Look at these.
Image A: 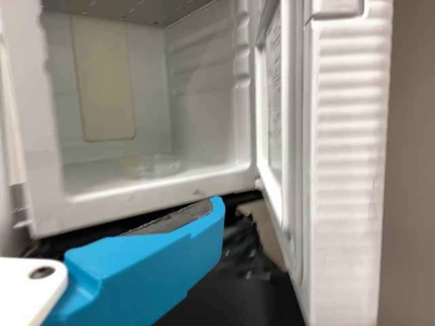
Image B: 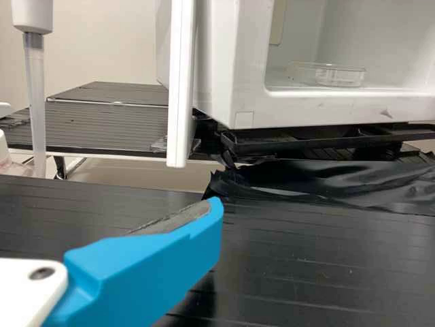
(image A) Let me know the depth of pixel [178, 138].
It's about 0.61 m away.
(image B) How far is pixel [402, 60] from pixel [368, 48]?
Roughly 0.06 m.
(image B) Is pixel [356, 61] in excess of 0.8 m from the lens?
No.
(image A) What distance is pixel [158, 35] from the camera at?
0.58 m.
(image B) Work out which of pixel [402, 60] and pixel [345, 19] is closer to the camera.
Pixel [402, 60] is closer.
